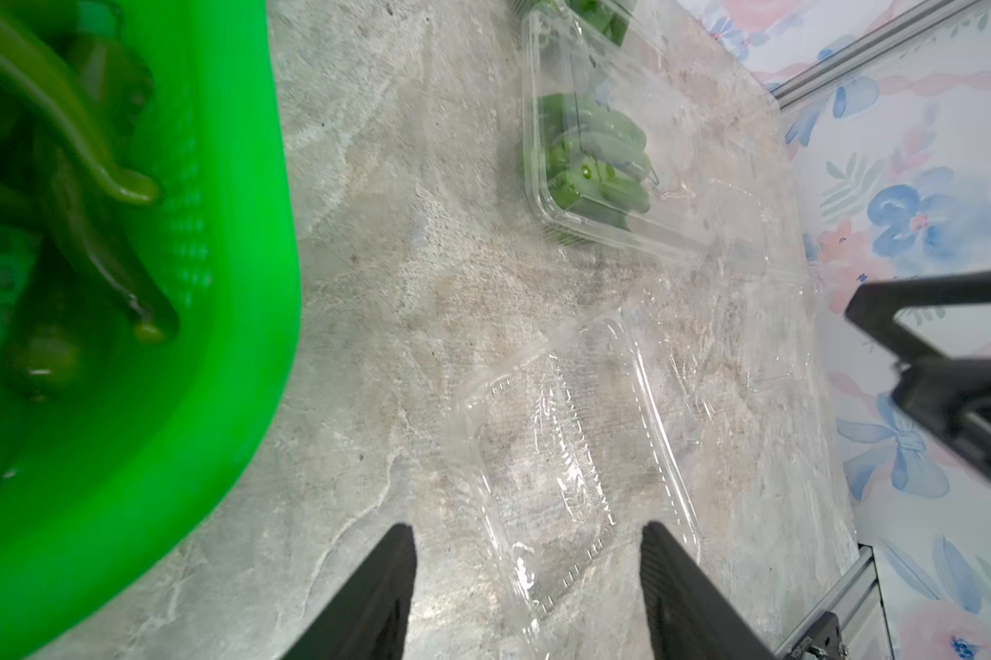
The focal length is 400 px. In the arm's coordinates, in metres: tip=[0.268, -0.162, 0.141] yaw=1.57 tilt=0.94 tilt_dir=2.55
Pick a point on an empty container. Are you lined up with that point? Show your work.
Empty container: at (553, 441)
Where the gripper would land if lowered vertically: (370, 483)
Error right in the image ≈ 0.116 m
Error up in the image ≈ 0.016 m
Image right, in the arm's axes = (cos(yaw), sin(yaw)) = (cos(1.57), sin(1.57)) = (0.001, 1.000)
Image up, in the arm's axes = (-sin(yaw), cos(yaw)) = (-1.000, 0.001)
Move = error right × image right + error up × image up = 0.116 × (0.001, 1.000) + 0.016 × (-1.000, 0.001) = (-0.016, 0.116) m
New position = tip + move = (0.268, -0.162) + (-0.016, 0.116) = (0.252, -0.046) m
Distance to move = √((-0.016)² + 0.116²) = 0.117 m
Lined up (within 0.02 m)? 0.117 ≥ 0.02, so no
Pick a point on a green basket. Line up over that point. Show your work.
Green basket: at (234, 319)
Where the gripper would land if lowered vertically: (370, 483)
Error right in the image ≈ -0.064 m
Error up in the image ≈ 0.048 m
Image right, in the arm's axes = (cos(yaw), sin(yaw)) = (cos(1.57), sin(1.57)) = (0.001, 1.000)
Image up, in the arm's axes = (-sin(yaw), cos(yaw)) = (-1.000, 0.001)
Move = error right × image right + error up × image up = -0.064 × (0.001, 1.000) + 0.048 × (-1.000, 0.001) = (-0.048, -0.064) m
New position = tip + move = (0.268, -0.162) + (-0.048, -0.064) = (0.220, -0.226) m
Distance to move = √((-0.048)² + (-0.064)²) = 0.080 m
Lined up to begin with (within 0.02 m)? 0.080 ≥ 0.02, so no
